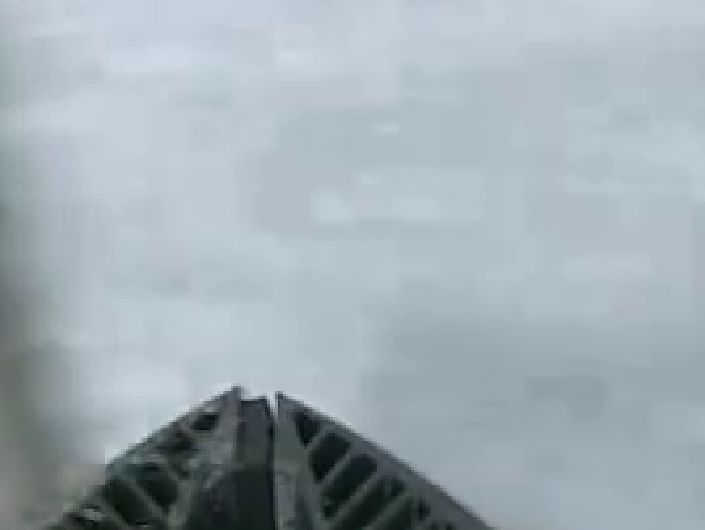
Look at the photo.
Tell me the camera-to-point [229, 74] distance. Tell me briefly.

Point [229, 74] is at a depth of 5.5 inches.

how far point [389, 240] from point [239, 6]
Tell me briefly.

Going straight from point [389, 240] to point [239, 6] covers 1.3 inches.

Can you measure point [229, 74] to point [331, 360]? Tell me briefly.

The segment joining point [229, 74] and point [331, 360] has a length of 1.4 inches.

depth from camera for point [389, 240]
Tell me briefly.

In this image, the depth of point [389, 240] is roughly 5.6 inches.

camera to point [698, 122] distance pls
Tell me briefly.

Point [698, 122] sits 5.5 inches from the camera.

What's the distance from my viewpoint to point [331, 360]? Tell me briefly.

The camera sees point [331, 360] at a depth of 5.6 inches.

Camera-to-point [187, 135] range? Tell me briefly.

The depth of point [187, 135] is 5.6 inches.

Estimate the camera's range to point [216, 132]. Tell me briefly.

Relative to the camera, point [216, 132] sits at a depth of 5.6 inches.

